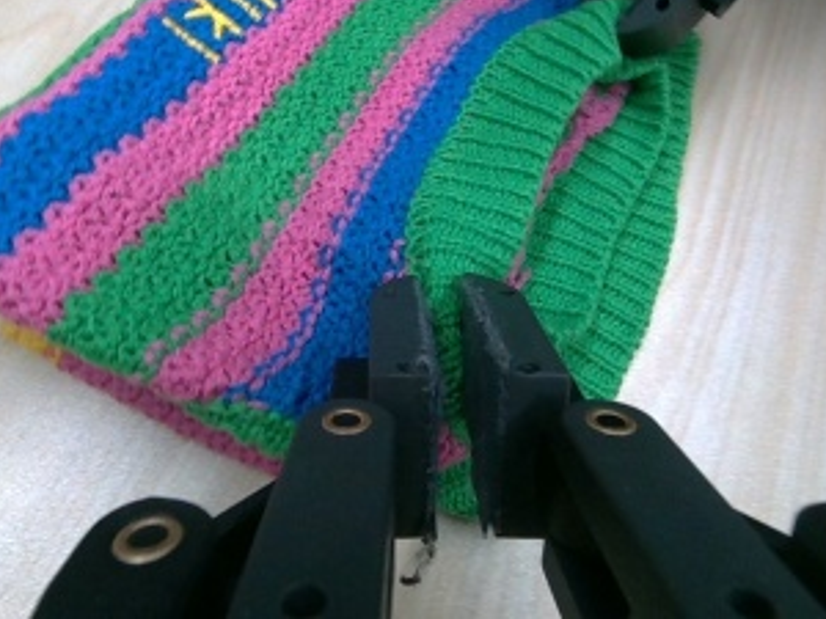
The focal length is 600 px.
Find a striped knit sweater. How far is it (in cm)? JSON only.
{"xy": [329, 127], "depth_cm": 11.4}
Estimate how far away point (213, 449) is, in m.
0.11
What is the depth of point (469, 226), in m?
0.11
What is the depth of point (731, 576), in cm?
4.8
